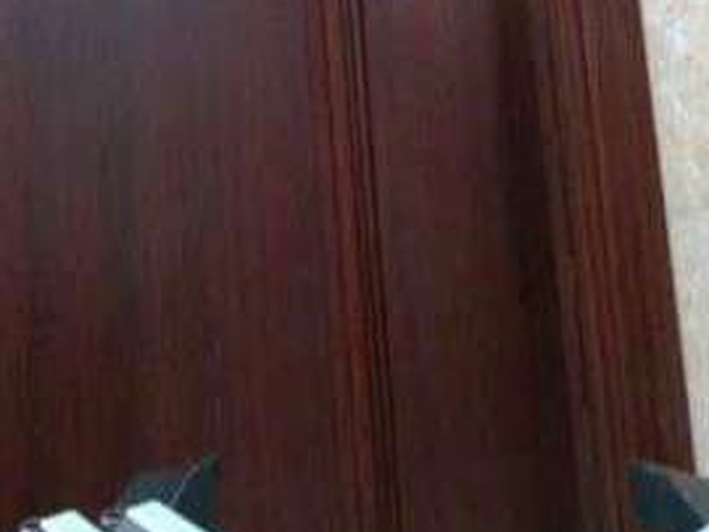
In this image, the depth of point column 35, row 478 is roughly 26.7 inches.
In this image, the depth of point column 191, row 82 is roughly 27.6 inches.
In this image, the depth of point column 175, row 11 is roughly 27.8 inches.
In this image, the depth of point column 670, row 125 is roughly 23.4 inches.
